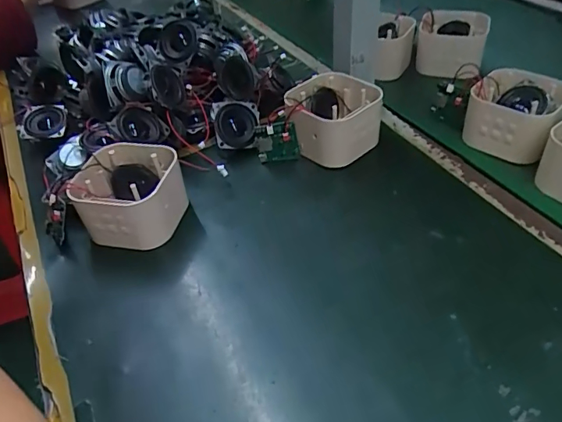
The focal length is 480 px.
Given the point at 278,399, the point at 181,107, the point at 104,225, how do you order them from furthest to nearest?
1. the point at 181,107
2. the point at 104,225
3. the point at 278,399

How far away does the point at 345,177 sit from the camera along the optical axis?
1.671 ft

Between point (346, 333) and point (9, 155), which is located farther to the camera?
point (9, 155)

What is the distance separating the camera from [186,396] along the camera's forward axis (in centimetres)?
33.8

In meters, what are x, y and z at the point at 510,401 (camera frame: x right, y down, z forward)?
(0.152, 0.126, 0.317)

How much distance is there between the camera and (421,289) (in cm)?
38.8

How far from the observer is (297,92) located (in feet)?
1.708

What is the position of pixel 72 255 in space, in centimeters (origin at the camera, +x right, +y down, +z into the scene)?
(-20.1, 4.3, 46.2)

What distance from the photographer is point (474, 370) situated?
336mm

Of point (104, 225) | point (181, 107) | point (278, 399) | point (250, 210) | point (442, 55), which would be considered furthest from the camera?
point (442, 55)

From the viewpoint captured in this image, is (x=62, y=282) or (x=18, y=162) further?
(x=18, y=162)

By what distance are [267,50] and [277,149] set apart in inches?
11.32

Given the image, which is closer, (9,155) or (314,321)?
(314,321)

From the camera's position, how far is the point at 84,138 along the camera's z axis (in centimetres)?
52.6

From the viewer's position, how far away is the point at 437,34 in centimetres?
65.8

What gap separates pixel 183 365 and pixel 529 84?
0.460 meters

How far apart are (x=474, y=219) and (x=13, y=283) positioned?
3.352ft

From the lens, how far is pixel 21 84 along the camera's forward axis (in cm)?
64.0

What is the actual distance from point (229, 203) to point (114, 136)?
143mm

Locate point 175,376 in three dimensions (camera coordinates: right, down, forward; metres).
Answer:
(-0.077, 0.121, 0.349)

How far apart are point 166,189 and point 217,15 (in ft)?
1.693

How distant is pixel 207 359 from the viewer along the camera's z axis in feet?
1.177

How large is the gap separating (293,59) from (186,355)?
46.2cm
